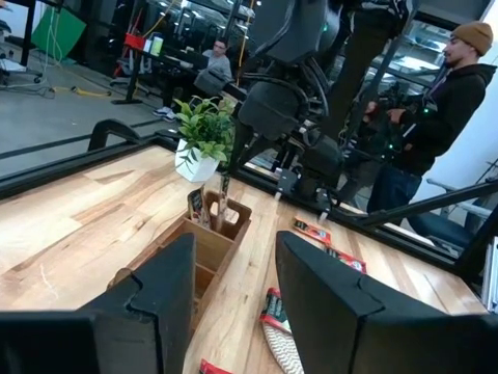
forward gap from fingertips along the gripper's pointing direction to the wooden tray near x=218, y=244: 26cm
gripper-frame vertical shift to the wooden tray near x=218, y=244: 14cm down
